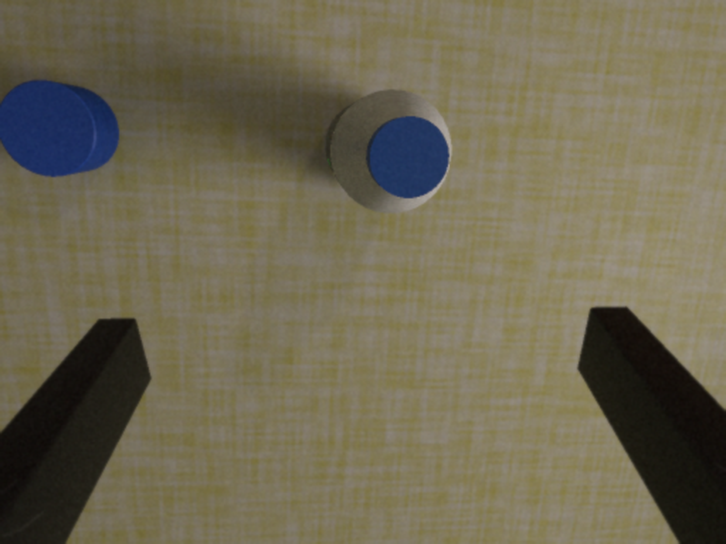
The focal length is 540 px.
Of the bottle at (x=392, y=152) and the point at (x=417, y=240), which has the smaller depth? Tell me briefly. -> The nearer one is the bottle at (x=392, y=152).
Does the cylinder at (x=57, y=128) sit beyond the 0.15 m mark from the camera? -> yes
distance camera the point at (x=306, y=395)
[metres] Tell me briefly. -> About 0.376 m.
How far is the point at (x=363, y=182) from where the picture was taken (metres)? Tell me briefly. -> Looks like 0.227 m.
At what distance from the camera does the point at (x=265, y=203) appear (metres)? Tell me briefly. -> Depth: 0.339 m.
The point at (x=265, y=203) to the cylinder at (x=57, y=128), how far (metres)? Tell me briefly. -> Somewhere around 0.119 m.
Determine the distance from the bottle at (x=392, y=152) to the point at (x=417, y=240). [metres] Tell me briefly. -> About 0.160 m.
